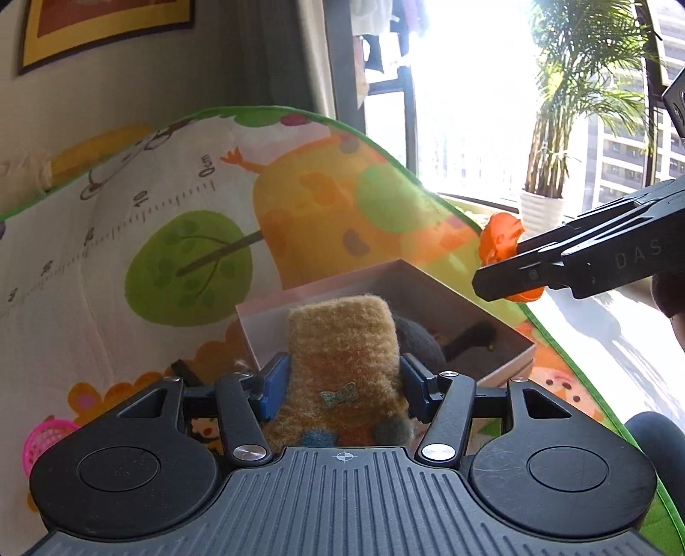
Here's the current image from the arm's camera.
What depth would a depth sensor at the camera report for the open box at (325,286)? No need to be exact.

Around 340 millimeters.

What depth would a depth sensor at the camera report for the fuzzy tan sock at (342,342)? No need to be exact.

Around 146 millimeters.

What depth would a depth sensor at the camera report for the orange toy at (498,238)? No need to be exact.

Around 170 millimeters.

